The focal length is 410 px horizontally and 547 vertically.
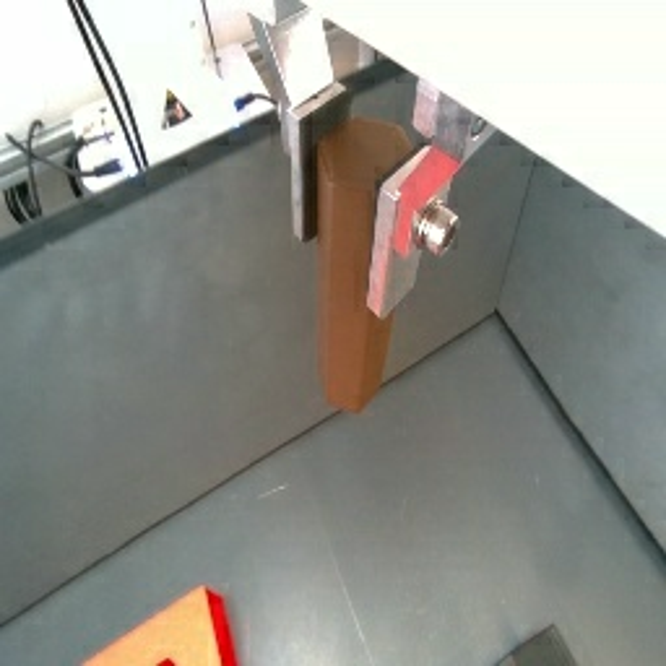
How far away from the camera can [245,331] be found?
0.37m

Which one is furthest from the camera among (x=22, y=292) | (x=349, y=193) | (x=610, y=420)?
(x=610, y=420)

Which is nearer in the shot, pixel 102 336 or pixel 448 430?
pixel 102 336

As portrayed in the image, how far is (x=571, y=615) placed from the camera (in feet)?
1.09

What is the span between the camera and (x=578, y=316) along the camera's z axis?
390 mm

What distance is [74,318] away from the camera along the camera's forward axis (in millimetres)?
334

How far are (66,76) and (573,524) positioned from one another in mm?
901

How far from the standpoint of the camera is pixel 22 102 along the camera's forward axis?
2.271 ft

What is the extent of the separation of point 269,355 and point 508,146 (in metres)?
0.29

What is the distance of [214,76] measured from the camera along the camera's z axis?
51.5 cm

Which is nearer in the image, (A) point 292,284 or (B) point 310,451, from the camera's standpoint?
(A) point 292,284

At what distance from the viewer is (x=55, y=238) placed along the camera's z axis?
326mm

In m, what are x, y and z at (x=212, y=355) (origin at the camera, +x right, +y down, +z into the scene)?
(-0.102, 0.013, 0.369)

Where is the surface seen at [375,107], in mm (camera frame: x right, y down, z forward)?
(48, -161, 381)

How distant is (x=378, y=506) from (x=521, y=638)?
5.43 inches

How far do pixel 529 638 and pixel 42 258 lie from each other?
453 millimetres

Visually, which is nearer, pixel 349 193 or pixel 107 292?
pixel 349 193

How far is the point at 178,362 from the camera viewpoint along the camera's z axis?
36.2 cm

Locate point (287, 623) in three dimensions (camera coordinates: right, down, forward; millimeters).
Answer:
(-32, 183, 344)

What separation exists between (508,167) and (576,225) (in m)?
0.08

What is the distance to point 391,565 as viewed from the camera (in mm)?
357

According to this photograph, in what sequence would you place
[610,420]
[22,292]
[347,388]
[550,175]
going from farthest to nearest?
[550,175] > [610,420] > [22,292] > [347,388]

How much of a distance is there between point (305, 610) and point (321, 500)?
0.07 metres
